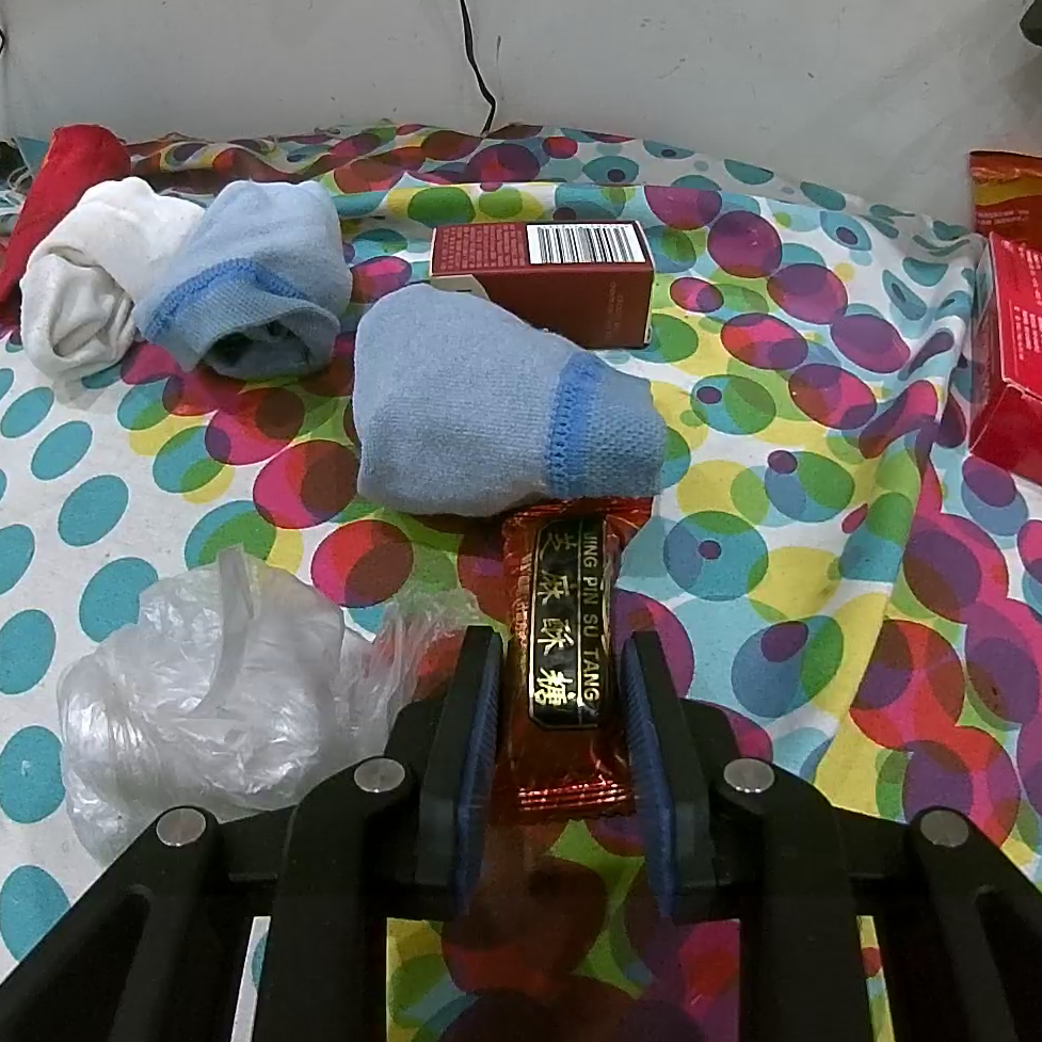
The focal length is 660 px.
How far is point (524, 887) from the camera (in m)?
0.100
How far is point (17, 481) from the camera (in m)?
0.154
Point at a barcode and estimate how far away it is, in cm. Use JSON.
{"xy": [550, 240], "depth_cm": 17.7}
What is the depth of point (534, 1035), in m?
0.083
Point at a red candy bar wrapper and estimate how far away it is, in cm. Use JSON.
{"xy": [562, 726], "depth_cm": 10.7}
